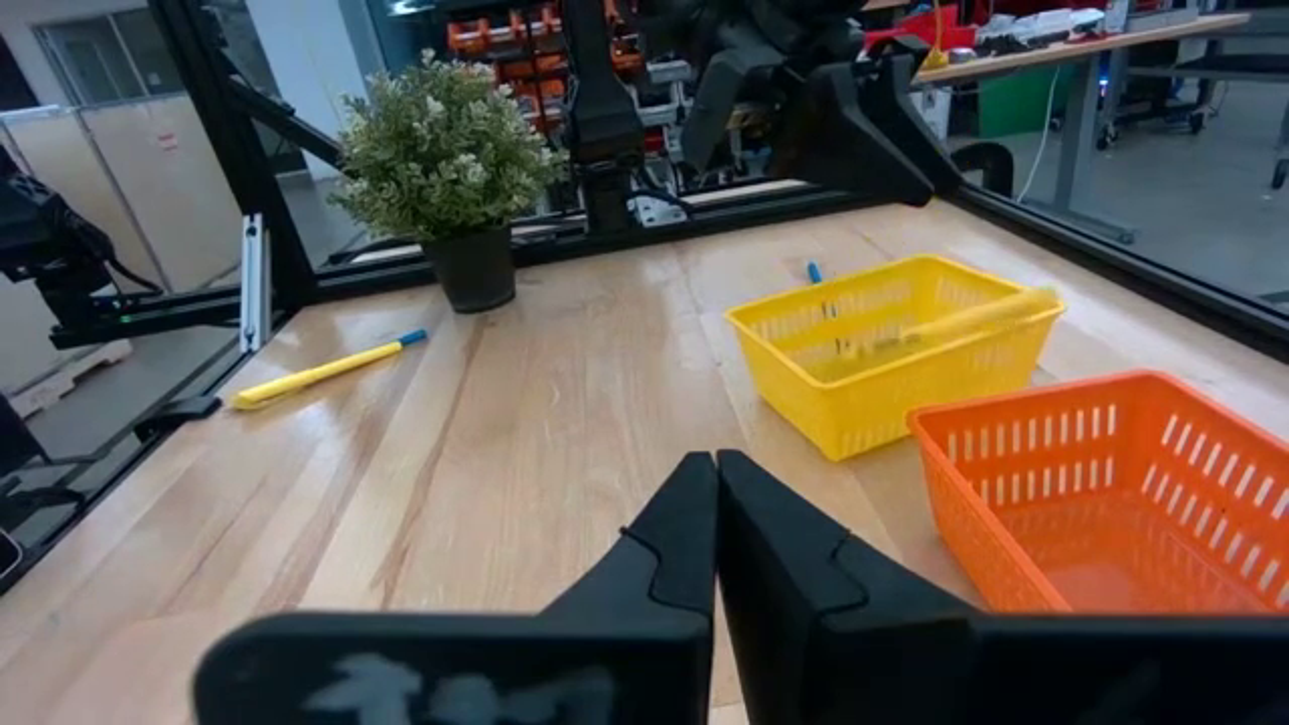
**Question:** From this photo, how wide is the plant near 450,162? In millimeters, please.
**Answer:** Something like 168 millimeters.

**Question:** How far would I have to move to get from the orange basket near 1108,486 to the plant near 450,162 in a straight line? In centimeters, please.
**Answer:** About 48.8 centimeters, straight-line.

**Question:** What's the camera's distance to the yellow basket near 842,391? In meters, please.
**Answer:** Depth: 0.316 meters.

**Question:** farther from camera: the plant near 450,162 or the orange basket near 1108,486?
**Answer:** Probably the plant.

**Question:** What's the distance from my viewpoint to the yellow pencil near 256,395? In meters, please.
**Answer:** 0.506 meters or so.

